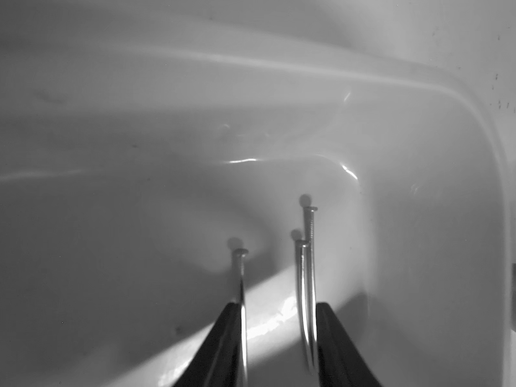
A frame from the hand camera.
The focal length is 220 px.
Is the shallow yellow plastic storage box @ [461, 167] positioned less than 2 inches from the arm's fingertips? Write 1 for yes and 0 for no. 0
